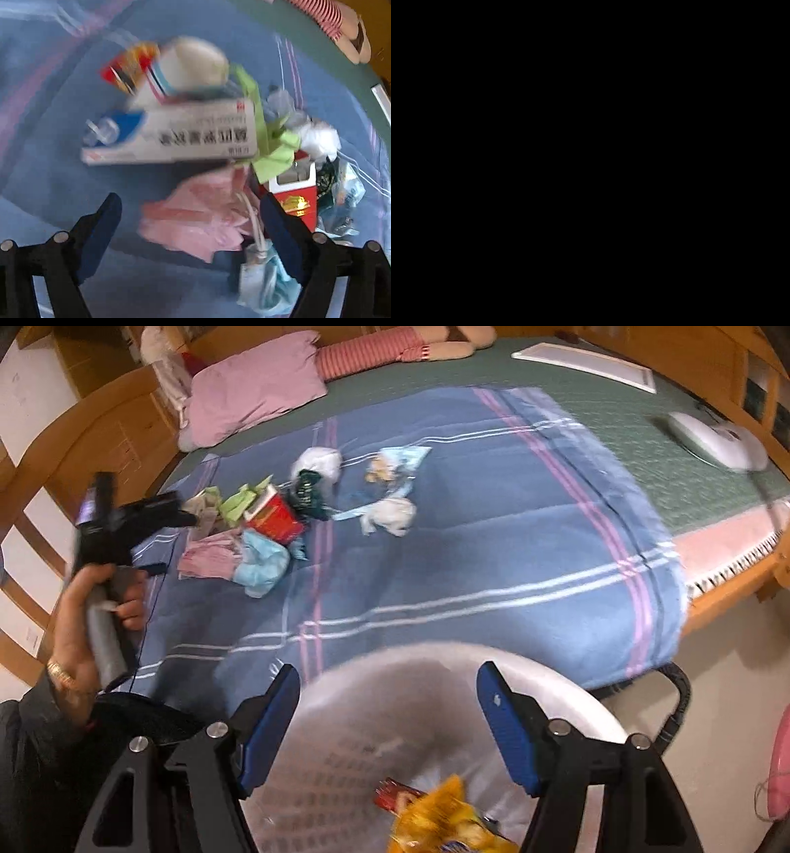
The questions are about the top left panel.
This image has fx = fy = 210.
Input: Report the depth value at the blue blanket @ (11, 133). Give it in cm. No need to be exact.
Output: 14 cm
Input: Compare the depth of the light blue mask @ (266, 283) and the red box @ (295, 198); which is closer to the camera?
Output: the light blue mask
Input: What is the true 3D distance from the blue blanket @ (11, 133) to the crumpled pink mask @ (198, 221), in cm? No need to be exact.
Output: 19 cm
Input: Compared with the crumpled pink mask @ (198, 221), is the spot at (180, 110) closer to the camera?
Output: nope
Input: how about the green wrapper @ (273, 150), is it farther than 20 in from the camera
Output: nope
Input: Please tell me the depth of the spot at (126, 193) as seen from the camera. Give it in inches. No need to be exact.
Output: 7 in
